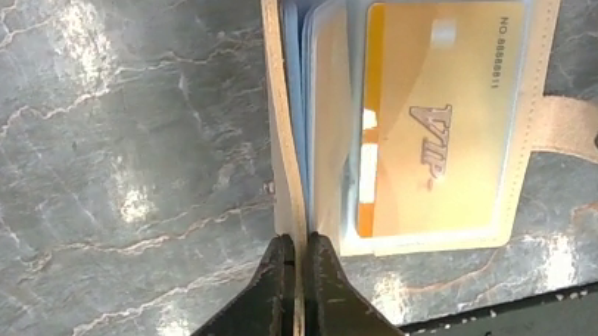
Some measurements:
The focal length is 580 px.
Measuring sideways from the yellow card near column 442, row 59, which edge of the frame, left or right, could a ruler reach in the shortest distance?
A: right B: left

A

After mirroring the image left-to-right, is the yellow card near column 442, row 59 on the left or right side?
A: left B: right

A

